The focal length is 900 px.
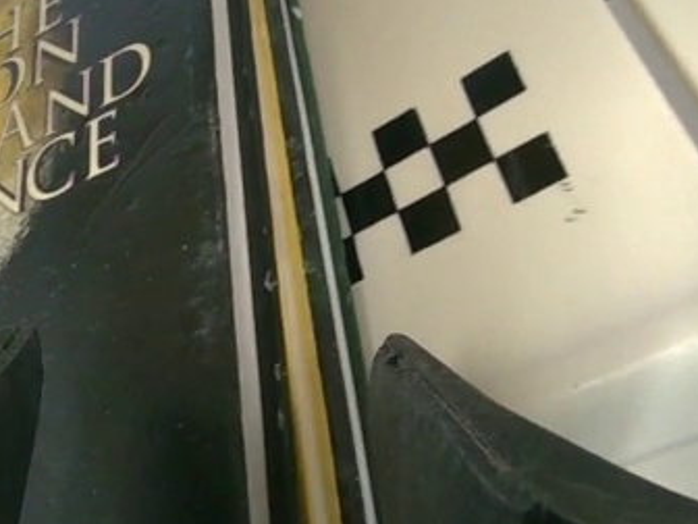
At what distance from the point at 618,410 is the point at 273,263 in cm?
6.7

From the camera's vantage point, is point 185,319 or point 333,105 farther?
point 333,105

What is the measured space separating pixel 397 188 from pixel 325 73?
43 millimetres

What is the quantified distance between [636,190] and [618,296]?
2.2cm

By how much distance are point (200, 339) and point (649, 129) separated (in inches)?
3.86

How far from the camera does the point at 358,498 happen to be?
0.544 feet

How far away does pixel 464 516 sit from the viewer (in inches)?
3.84

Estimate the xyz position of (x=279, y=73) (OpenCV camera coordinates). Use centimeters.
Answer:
(-1.7, -4.5, 21.5)

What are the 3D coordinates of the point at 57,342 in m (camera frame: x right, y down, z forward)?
(-0.057, 0.016, 0.169)

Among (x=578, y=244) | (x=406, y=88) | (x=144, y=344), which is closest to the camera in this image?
(x=144, y=344)

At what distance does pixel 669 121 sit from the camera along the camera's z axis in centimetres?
18.4

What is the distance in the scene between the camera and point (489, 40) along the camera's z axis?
21.2cm

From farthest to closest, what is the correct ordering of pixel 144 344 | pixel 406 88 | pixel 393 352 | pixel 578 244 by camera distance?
pixel 406 88
pixel 578 244
pixel 144 344
pixel 393 352

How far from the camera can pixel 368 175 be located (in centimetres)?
21.6

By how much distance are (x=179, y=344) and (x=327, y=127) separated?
9.0 centimetres

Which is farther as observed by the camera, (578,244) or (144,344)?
(578,244)

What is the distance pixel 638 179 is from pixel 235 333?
3.37 inches

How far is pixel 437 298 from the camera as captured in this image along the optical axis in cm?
19.3

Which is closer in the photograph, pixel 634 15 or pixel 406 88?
pixel 634 15

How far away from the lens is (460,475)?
0.322ft

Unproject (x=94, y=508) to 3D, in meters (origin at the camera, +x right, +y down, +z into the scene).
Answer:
(-0.044, 0.042, 0.150)

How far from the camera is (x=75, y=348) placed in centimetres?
16.6

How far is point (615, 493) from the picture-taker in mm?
86
